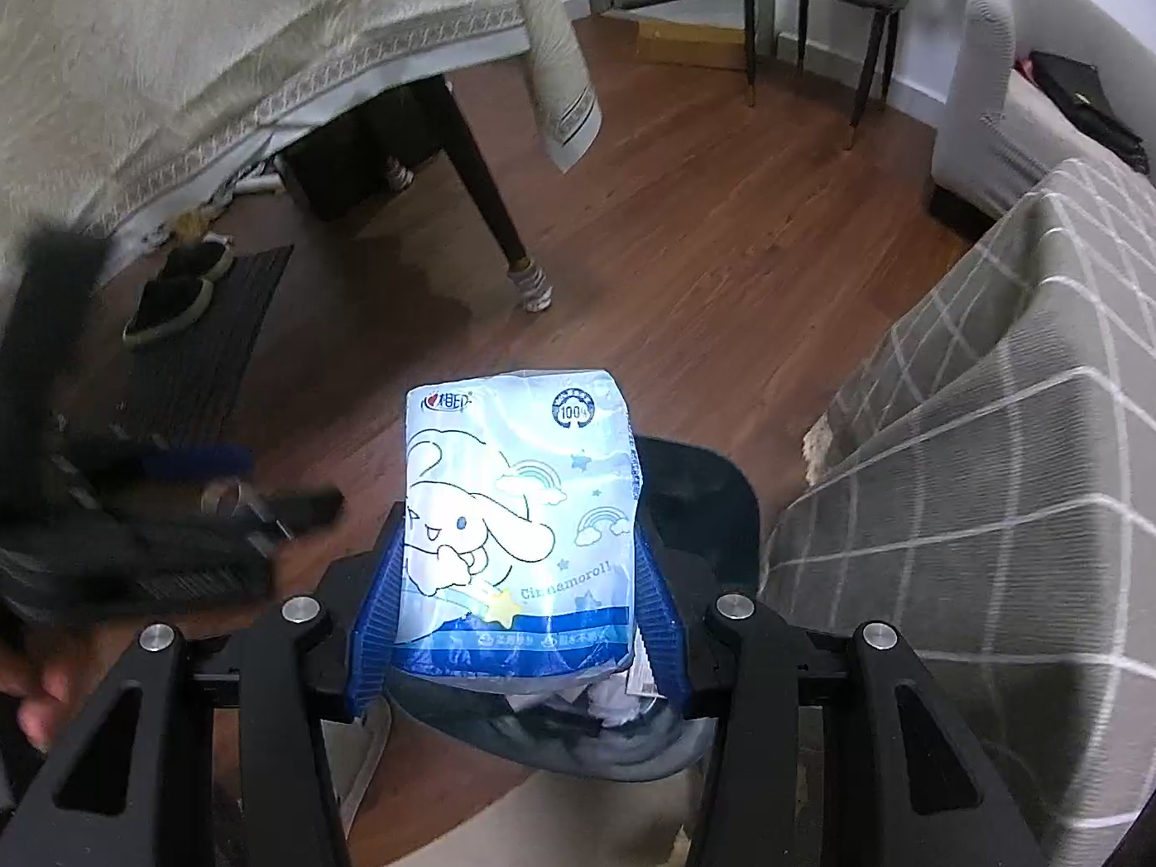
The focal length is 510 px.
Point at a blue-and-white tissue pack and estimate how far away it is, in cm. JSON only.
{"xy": [525, 479], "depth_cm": 11.3}
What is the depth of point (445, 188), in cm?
107.7
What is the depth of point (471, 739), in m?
0.247
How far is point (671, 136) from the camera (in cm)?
107.3
